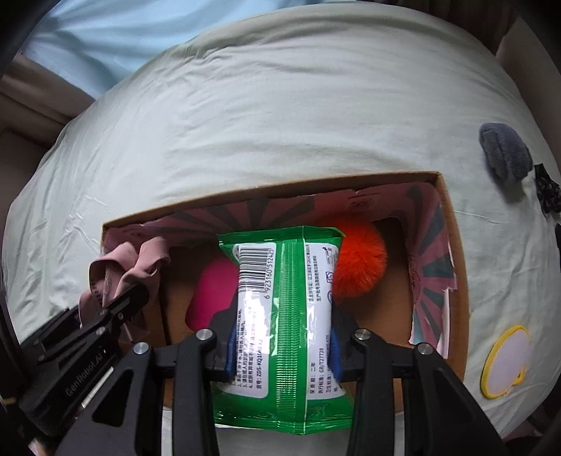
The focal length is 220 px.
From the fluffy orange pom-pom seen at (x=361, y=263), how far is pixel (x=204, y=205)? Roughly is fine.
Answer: Around 0.13 m, point to point.
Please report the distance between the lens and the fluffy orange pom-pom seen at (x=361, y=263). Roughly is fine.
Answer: 0.16 m from the camera.
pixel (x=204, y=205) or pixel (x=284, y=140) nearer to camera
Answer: That's pixel (x=204, y=205).
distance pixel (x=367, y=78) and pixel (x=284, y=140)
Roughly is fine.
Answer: That's roughly 0.18 m.
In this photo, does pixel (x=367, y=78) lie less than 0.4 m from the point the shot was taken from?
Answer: yes
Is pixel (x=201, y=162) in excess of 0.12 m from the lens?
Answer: yes
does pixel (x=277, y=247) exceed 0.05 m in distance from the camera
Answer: yes
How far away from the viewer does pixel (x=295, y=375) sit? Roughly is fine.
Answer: 0.08 m, roughly.
